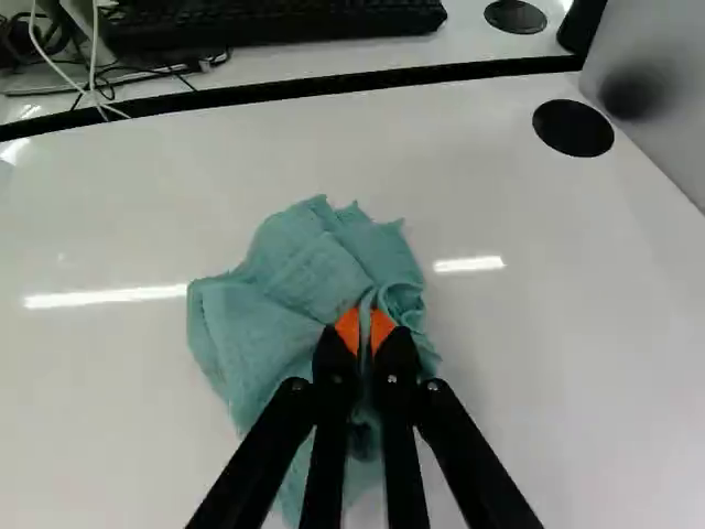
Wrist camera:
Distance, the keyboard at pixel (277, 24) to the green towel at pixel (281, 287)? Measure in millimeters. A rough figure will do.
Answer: 363
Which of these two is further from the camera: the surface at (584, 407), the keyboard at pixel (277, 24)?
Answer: keyboard at pixel (277, 24)
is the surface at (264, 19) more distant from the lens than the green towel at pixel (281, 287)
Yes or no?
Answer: yes
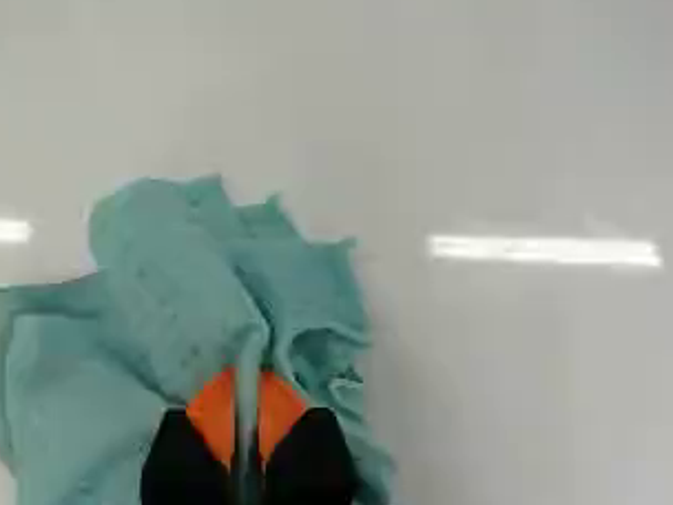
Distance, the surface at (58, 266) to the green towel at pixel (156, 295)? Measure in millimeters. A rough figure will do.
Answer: 99
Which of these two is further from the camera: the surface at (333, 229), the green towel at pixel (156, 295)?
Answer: surface at (333, 229)
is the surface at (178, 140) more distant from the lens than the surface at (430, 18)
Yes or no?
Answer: no
